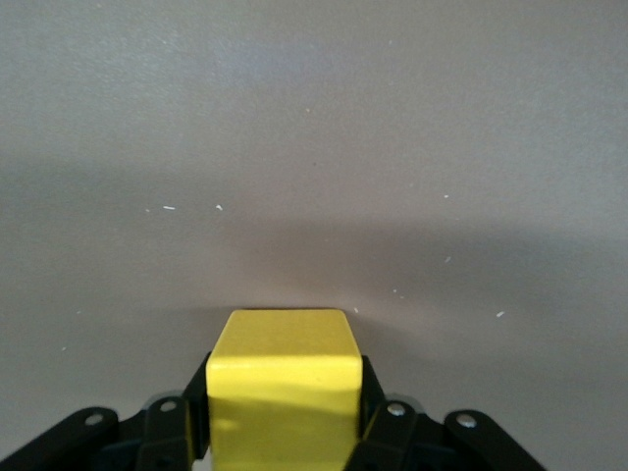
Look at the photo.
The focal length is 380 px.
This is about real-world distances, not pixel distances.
How far is the point at (53, 383) to the point at (554, 284)? Reply in plain English.
A straight line from the point at (53, 383) to the point at (554, 284) would be 0.234 m long.
What depth would a depth sensor at the camera report for the point at (250, 361)? Reply in plain English.
In camera coordinates, the point at (250, 361) has a depth of 0.127 m.
For this image, is the camera closer to the point at (371, 440) or not, when compared with the point at (607, 441)?
yep
Give me the range from the camera to the point at (554, 284). Reply in plain English.
From the viewpoint of this photo, the point at (554, 284) is 0.164 m away.
Could you tell me how far apart the point at (480, 120) and the point at (371, 440) really are? Reply in plain English.
The point at (480, 120) and the point at (371, 440) sit about 0.124 m from each other.
Find the depth of the point at (53, 383). Reply in plain English.
In this image, the depth of the point at (53, 383) is roughly 0.179 m.
Tell me the distance from the camera to the point at (361, 237). Reply in plain English.
Relative to the camera, the point at (361, 237) sits at a depth of 0.161 m.
